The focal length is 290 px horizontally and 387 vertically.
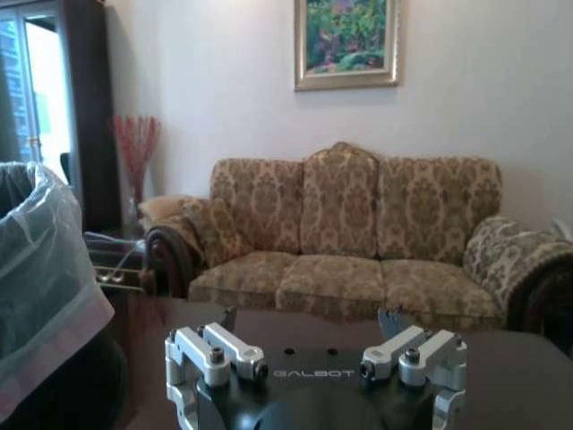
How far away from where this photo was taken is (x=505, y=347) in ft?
3.084

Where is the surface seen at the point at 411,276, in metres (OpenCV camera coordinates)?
(0.689, 0.239, 1.645)

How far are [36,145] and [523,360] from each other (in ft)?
11.469

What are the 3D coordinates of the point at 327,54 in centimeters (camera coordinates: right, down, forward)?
(29.6, -98.5, 230.1)

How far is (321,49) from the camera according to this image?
230.7cm

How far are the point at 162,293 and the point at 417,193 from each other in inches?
69.02

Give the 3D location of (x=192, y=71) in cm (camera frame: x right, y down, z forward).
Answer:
(-87.8, -100.2, 260.3)

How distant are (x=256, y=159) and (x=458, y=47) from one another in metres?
1.606

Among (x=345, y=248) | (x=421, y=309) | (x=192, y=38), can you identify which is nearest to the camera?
(x=421, y=309)

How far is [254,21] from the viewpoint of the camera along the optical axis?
2.419m

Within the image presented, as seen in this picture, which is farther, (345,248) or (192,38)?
(192,38)

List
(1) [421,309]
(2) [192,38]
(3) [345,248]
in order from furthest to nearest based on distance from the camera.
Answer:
(2) [192,38] → (3) [345,248] → (1) [421,309]

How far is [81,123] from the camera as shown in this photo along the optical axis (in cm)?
249.6

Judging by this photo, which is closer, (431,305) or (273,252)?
(431,305)

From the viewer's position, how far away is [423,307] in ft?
4.544

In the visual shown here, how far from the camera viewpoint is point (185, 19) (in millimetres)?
2561

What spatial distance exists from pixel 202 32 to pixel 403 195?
6.474ft

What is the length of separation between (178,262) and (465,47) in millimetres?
2262

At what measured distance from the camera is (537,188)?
205.6 centimetres

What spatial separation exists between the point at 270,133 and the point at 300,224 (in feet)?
2.343

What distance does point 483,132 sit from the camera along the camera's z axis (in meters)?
2.109

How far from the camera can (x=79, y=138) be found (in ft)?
8.106
